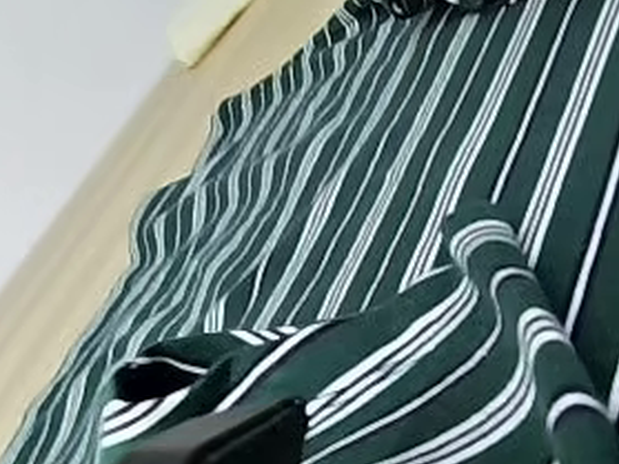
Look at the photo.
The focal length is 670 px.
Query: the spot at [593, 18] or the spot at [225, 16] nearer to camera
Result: the spot at [593, 18]
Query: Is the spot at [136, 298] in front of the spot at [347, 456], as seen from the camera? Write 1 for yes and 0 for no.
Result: 0
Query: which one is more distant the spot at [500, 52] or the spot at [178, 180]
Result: the spot at [178, 180]
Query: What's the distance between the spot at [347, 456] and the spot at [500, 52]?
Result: 16.6cm
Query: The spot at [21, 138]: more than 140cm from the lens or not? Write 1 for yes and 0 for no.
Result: 0
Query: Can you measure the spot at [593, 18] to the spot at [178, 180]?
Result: 31.7cm
